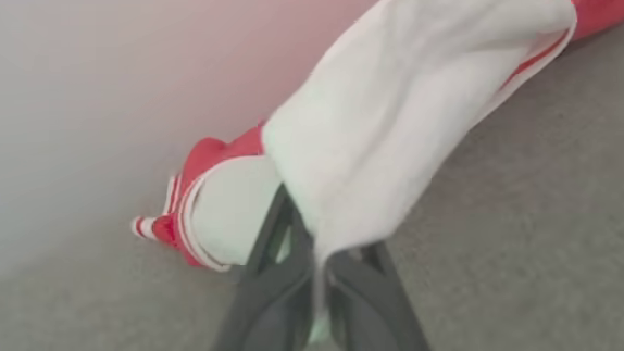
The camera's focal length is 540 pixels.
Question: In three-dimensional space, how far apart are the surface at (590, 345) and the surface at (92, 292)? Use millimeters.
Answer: 207

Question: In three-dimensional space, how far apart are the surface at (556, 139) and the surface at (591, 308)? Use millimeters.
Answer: 71

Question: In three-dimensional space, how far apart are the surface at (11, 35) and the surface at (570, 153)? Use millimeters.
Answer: 288

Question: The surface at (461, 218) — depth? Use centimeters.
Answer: 21.3

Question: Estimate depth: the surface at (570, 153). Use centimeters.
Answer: 21.2

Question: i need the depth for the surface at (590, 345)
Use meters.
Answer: 0.174

